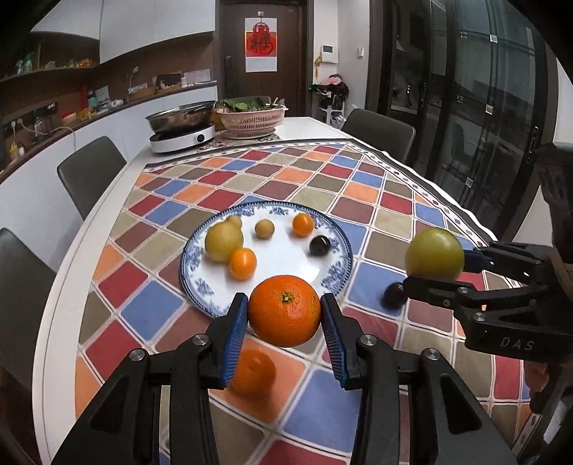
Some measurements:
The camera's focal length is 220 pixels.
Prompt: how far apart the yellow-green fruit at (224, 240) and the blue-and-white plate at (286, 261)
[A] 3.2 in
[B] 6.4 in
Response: A

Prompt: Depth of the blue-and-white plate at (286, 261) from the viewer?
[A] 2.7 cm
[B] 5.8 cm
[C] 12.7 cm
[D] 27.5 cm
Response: D

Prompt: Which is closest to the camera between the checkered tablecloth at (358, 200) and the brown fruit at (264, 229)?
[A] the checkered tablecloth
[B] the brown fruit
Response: B

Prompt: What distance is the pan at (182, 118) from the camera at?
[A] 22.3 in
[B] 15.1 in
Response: A

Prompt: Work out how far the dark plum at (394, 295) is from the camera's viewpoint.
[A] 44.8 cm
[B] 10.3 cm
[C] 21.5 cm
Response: C

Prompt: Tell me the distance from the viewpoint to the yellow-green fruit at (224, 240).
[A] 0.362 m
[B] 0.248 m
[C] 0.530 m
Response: B

